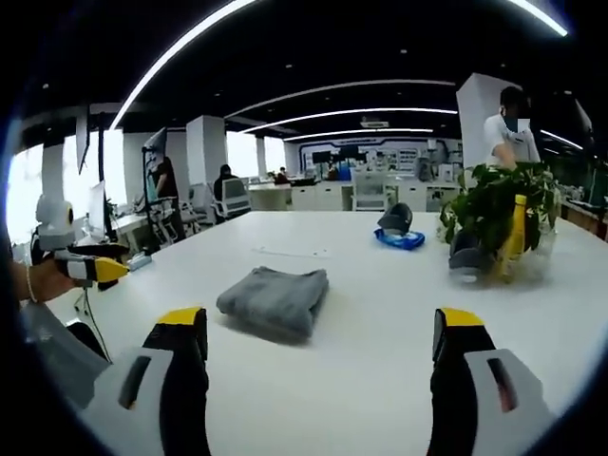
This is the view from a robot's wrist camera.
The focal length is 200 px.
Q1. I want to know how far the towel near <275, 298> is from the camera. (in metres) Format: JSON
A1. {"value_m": 0.34}

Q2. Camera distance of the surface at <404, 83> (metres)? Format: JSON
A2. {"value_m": 3.07}

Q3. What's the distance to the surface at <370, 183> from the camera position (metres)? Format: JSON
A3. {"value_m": 2.75}

